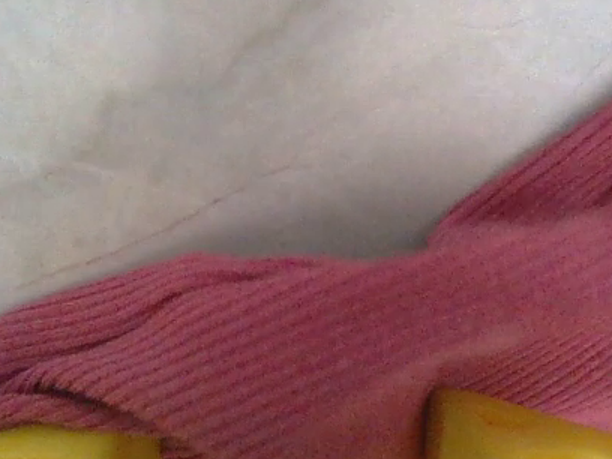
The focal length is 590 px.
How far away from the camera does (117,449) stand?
7.5cm

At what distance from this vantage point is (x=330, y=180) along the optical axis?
0.08 m

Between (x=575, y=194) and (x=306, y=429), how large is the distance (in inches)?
1.91

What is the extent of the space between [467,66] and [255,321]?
42mm

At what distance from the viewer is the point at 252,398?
0.243ft

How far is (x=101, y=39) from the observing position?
2.68 inches

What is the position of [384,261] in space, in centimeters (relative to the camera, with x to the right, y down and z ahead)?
(1.0, 0.4, 8.0)

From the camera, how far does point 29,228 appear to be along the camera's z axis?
0.08 m

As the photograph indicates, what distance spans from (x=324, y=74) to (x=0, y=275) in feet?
0.17

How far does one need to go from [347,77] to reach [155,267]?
3.6cm

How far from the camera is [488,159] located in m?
0.08

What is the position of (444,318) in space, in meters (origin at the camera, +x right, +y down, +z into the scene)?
(0.018, 0.012, 0.079)

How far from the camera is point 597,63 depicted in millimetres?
76

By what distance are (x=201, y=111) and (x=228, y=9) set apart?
1.3 centimetres

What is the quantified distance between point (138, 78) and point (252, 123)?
15 mm

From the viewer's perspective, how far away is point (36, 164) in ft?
0.24

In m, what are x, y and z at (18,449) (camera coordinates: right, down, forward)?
(-0.035, 0.027, 0.072)

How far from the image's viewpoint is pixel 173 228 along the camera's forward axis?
8.0 centimetres
